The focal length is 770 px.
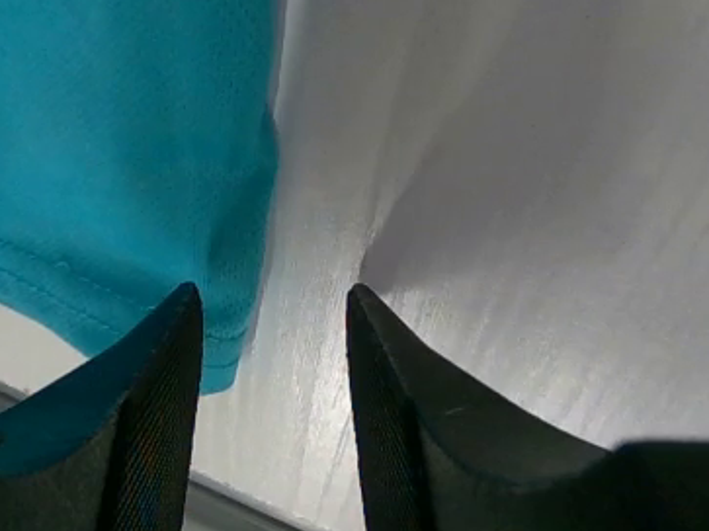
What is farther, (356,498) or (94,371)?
(356,498)

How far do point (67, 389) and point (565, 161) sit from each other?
0.273 ft

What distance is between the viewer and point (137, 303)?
0.166m

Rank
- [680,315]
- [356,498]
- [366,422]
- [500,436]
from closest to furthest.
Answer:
[500,436]
[366,422]
[680,315]
[356,498]

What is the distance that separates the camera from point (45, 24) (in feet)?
0.434

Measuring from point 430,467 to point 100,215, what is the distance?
0.343ft

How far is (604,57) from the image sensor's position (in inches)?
4.48

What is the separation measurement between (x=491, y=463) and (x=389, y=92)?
7.3cm

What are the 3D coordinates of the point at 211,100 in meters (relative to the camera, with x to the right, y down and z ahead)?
(-0.025, -0.029, 0.132)

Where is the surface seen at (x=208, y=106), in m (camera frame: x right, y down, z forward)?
(-0.026, -0.029, 0.133)

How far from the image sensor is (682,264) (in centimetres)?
13.1

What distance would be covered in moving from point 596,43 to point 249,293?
0.271 feet

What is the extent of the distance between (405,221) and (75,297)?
7.9 cm

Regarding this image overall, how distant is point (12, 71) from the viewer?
140 millimetres

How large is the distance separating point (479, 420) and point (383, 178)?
0.062 m

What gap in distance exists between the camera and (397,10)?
0.119 meters

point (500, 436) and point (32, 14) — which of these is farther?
point (32, 14)

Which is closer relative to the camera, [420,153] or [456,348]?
[420,153]

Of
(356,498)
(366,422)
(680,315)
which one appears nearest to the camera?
(366,422)

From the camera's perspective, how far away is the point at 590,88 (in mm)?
117

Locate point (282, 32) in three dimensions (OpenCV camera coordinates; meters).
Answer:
(-0.012, -0.040, 0.126)

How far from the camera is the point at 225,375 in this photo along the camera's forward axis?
173 mm

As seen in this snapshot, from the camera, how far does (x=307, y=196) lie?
0.480 ft
